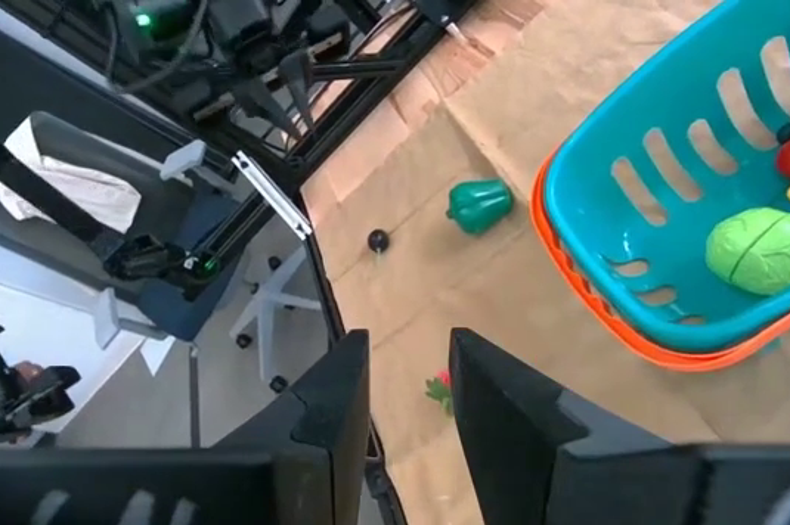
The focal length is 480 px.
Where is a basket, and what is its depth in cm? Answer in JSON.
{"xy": [612, 236], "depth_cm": 34.3}
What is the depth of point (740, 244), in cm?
27.2
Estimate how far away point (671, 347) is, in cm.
23.3
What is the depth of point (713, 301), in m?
0.30
